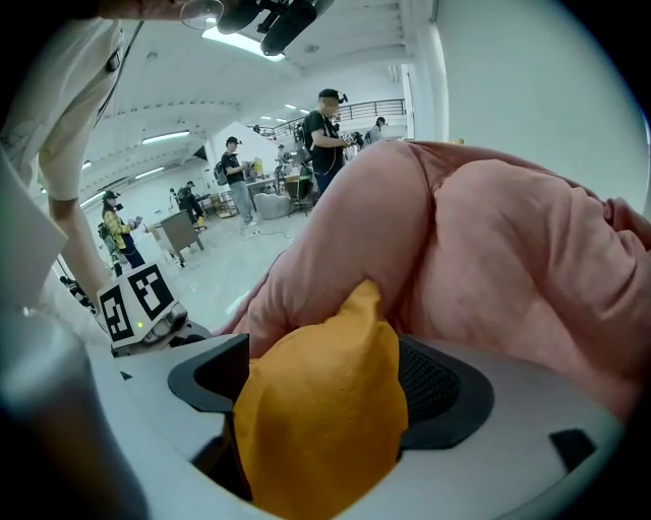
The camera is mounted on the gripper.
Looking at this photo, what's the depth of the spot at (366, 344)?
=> 108 mm.
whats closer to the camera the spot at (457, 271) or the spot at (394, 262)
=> The spot at (457, 271).
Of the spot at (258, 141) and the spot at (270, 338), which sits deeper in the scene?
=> The spot at (258, 141).
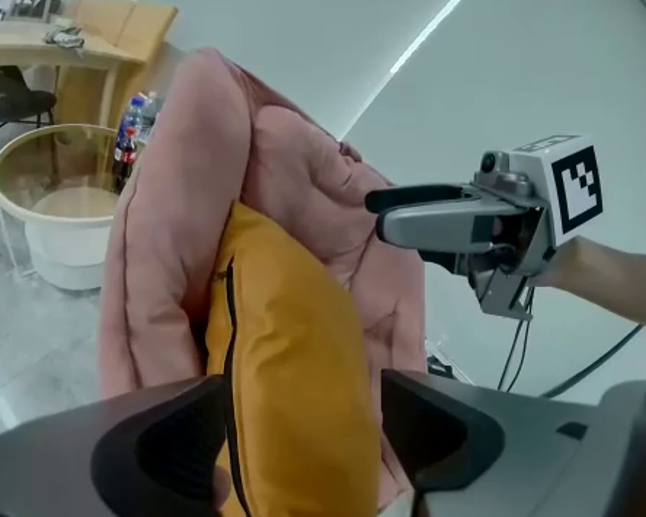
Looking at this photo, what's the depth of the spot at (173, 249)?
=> 175 mm.
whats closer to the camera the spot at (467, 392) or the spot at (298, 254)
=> The spot at (467, 392).
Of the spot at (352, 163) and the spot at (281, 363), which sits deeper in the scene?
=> The spot at (352, 163).
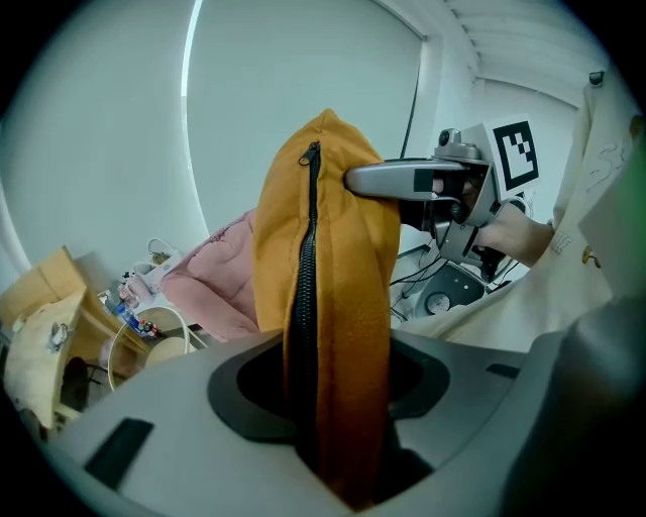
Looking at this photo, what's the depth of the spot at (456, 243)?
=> 135 mm.
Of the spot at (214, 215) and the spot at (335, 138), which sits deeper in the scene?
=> The spot at (214, 215).
